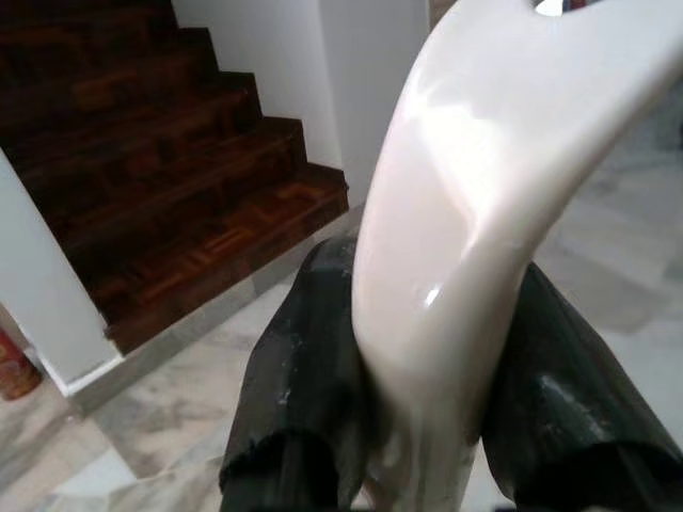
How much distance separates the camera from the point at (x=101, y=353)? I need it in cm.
Roughly 102.3 centimeters
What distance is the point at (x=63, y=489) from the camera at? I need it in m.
Roughly 0.892 meters
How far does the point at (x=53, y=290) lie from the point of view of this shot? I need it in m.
Roughly 0.911 meters
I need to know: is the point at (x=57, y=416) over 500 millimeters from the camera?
Yes
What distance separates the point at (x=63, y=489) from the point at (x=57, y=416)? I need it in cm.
Roughly 21.7 centimeters
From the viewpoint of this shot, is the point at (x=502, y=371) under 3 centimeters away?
No
